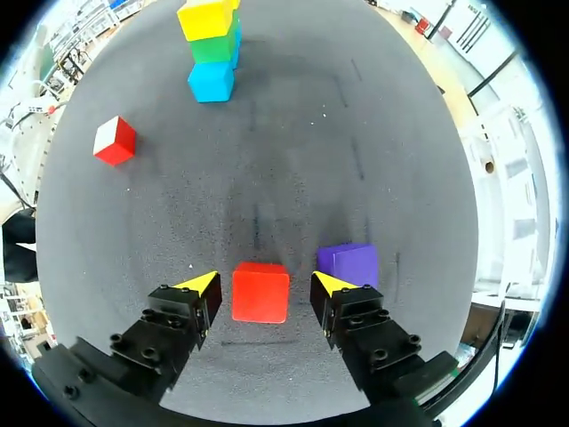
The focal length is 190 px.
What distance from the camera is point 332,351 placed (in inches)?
4.28

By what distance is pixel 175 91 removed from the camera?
0.460ft

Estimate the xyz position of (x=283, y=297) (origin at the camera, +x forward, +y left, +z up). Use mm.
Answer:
(90, -5, -47)

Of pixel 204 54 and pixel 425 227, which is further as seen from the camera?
pixel 425 227

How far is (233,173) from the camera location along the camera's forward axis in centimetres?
12.8

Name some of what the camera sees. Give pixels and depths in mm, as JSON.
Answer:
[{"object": "red cube", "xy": [261, 292], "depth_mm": 90}, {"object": "table", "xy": [293, 134], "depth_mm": 134}, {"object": "purple cube", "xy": [348, 264], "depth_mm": 95}]

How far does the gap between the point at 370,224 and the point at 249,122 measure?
12.0 cm

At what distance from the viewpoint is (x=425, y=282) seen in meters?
0.118

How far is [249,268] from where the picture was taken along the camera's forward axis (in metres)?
0.101

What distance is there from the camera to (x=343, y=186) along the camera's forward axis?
12.9 centimetres

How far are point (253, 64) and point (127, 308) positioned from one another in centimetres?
25.6

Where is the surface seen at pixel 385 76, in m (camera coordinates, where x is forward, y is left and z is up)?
(0.151, -0.132, 0.154)

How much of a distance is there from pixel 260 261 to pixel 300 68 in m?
0.177

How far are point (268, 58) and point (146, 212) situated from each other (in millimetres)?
184

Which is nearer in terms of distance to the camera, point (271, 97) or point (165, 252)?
point (165, 252)

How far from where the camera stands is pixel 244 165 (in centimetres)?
12.9

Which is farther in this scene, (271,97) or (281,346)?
(271,97)

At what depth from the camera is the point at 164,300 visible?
58 mm
